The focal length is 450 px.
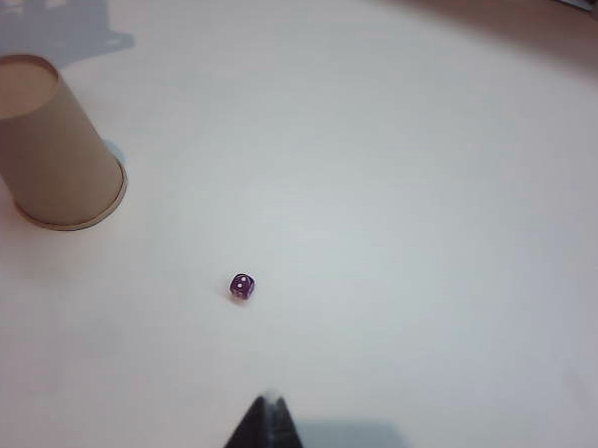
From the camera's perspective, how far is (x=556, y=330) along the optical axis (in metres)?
0.293

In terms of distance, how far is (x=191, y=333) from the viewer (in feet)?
0.929

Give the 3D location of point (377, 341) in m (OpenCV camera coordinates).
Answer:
(0.049, 0.074, 0.285)

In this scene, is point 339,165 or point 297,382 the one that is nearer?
point 297,382

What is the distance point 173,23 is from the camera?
0.441 meters

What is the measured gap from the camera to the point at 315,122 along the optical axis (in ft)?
1.249

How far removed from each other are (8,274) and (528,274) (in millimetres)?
346

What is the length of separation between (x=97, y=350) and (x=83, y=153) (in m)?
0.121

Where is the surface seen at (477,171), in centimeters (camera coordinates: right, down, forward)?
(14.2, -4.2, 36.0)

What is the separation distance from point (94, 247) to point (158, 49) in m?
0.205

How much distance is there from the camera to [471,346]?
285 millimetres

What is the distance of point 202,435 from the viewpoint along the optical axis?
0.832 ft

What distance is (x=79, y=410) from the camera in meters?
0.258

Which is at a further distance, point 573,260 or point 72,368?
point 573,260

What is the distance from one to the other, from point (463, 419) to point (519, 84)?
0.306 m

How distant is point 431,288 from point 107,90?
30.6cm

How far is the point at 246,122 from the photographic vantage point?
1.239 ft

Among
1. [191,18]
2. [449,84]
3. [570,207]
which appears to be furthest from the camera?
[191,18]

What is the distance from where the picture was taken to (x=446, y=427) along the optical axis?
0.853 feet

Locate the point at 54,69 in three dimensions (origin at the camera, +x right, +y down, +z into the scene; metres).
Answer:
(-0.140, -0.089, 0.266)

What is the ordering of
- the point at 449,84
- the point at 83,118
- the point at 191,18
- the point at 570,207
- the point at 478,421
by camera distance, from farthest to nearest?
the point at 191,18, the point at 449,84, the point at 570,207, the point at 83,118, the point at 478,421

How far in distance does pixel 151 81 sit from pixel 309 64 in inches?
5.50

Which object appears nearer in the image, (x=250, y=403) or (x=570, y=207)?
(x=250, y=403)
